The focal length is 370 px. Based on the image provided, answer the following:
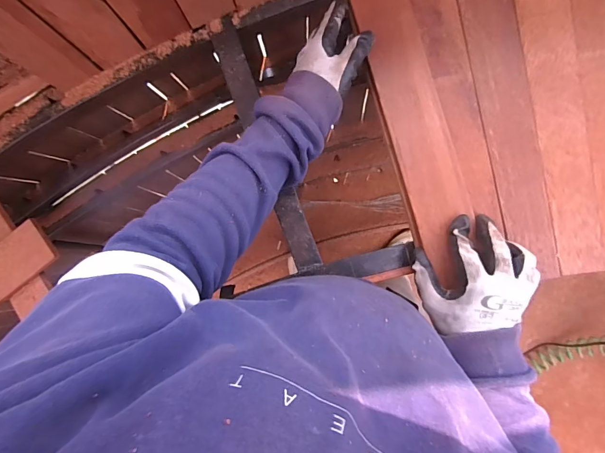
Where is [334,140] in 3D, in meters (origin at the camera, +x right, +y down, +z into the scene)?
(0.083, -0.230, 0.999)

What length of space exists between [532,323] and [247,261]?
986 millimetres

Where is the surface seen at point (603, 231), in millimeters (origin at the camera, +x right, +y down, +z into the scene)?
(344, 6, 455)

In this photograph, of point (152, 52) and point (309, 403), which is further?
point (152, 52)

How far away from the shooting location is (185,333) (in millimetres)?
246

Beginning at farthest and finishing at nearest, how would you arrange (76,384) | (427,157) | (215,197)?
(427,157) > (215,197) > (76,384)

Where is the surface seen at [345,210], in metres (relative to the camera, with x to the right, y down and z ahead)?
(0.142, -0.056, 1.264)

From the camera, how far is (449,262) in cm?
44.0

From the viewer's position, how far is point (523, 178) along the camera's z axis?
45.8 cm

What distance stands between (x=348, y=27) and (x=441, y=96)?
0.480 ft

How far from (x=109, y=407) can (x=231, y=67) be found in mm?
422

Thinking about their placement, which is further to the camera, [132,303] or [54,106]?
[54,106]

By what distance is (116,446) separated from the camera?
0.518ft

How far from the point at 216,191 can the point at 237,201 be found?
0.079ft

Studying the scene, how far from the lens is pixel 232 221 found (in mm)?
362

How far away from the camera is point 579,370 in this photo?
1280mm

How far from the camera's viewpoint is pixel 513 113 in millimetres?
457

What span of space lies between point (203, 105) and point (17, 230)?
386 mm

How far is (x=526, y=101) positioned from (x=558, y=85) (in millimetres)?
38

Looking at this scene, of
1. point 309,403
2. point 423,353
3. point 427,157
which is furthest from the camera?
point 427,157

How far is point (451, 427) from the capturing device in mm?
249

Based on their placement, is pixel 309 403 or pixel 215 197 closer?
pixel 309 403

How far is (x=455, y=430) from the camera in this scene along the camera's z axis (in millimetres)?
252
